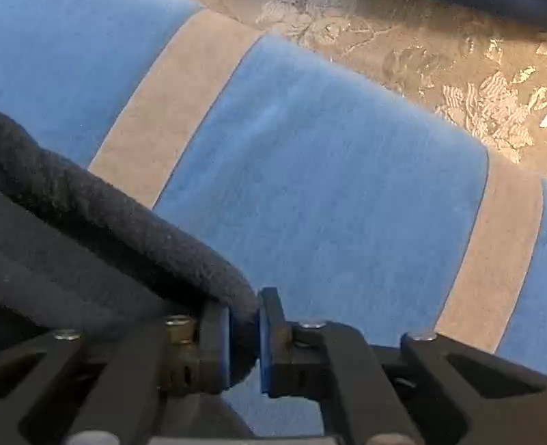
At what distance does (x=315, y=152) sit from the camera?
287mm

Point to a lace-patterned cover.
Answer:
(483, 84)

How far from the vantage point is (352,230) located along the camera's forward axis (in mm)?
284

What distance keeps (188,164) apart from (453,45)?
0.234 metres

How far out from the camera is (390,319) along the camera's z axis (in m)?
0.281

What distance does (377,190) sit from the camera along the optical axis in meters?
0.287

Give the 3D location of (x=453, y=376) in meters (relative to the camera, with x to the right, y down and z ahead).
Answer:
(0.030, 0.025, 0.078)

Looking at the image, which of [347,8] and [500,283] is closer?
[500,283]

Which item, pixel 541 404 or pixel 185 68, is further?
pixel 185 68

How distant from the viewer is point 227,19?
1.028 ft

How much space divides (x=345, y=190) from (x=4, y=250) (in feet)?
0.667

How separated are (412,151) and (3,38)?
0.277 m

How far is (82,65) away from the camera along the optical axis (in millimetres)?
289

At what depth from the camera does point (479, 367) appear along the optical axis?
81 mm

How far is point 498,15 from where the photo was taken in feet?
1.119

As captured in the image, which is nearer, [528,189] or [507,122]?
[528,189]

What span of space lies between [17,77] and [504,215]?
32.0 cm

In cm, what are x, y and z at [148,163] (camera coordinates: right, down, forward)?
(-7.1, -3.3, 28.3)
